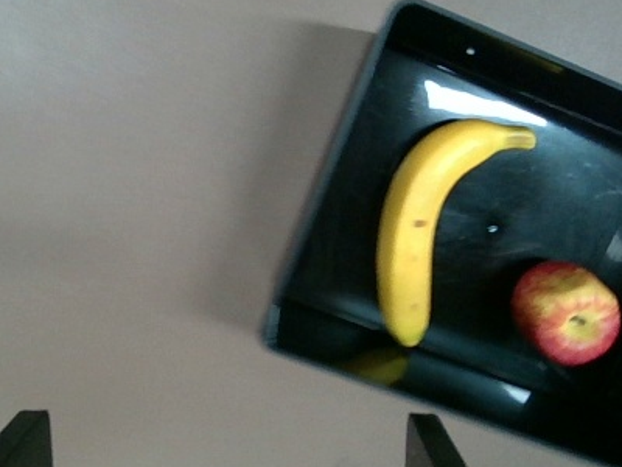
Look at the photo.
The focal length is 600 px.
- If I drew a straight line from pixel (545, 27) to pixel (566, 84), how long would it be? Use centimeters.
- roughly 8 centimeters
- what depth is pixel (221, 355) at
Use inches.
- Its depth is about 20 inches.
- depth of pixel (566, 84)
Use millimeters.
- 413 millimeters, roughly.
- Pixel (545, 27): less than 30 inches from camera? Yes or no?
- yes
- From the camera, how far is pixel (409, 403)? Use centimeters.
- 53 centimeters or so.
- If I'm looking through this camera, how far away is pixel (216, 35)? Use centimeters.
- Somewhere near 45 centimeters.
